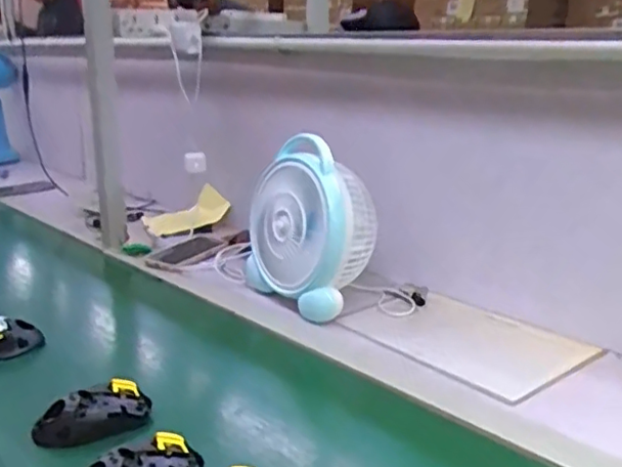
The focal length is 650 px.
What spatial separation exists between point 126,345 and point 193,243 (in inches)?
12.35

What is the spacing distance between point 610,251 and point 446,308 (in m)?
0.257

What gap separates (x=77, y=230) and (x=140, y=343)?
20.04 inches

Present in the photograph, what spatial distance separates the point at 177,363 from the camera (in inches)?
46.77

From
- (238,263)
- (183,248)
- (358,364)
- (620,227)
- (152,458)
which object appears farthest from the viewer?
(183,248)

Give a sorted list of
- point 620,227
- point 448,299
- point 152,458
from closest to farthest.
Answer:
1. point 152,458
2. point 620,227
3. point 448,299

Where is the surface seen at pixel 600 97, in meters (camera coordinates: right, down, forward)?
(0.351, -0.164, 0.789)

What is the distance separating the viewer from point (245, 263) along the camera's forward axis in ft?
3.811

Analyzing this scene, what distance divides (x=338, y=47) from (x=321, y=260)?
0.408m

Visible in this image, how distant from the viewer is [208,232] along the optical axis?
1458 mm

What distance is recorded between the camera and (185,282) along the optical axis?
3.824ft

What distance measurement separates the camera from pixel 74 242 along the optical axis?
1.353 metres

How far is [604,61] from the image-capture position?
0.758 m

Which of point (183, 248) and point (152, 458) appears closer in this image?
point (152, 458)

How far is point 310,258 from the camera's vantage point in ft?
3.207

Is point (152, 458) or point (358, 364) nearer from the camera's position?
point (152, 458)

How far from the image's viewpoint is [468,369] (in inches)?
33.38

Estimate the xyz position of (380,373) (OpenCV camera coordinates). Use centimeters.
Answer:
(9.7, 19.6, 91.3)

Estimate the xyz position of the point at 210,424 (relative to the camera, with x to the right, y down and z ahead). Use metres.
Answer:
(-0.186, 0.353, 1.203)

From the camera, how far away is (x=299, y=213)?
0.979 meters

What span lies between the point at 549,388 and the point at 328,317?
1.044ft

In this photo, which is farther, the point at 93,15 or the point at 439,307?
the point at 93,15

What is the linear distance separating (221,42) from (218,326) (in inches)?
24.82
